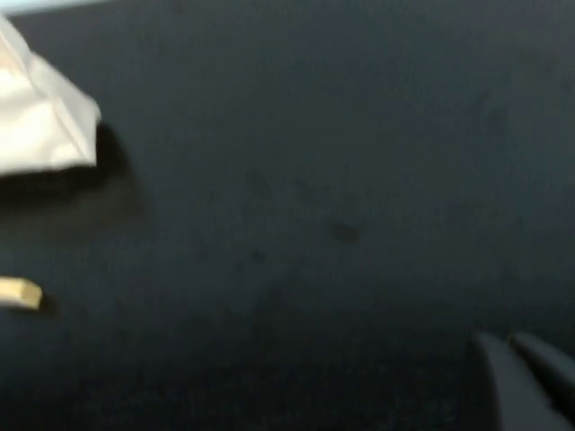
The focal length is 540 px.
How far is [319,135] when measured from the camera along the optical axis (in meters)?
0.415

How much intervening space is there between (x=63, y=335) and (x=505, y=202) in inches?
12.29

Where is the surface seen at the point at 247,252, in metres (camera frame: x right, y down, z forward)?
(-0.027, 0.018, 0.376)

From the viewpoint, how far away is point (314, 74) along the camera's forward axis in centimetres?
44.4

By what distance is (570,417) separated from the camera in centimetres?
8.7

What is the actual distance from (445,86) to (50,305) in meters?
0.332

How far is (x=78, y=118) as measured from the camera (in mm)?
406

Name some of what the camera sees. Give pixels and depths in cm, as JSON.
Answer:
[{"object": "eraser", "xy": [20, 294], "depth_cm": 37.8}]

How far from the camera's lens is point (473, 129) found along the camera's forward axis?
0.398 metres

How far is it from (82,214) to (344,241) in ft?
0.666

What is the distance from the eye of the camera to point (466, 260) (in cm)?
35.2

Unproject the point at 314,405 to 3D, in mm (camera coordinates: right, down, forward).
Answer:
(17, 107, 329)

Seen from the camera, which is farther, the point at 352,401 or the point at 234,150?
the point at 234,150

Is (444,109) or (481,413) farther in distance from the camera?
(444,109)

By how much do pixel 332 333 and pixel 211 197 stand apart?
13.8 centimetres

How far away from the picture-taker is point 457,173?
0.383m

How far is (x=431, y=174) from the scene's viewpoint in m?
0.385

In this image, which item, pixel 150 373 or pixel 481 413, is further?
pixel 150 373
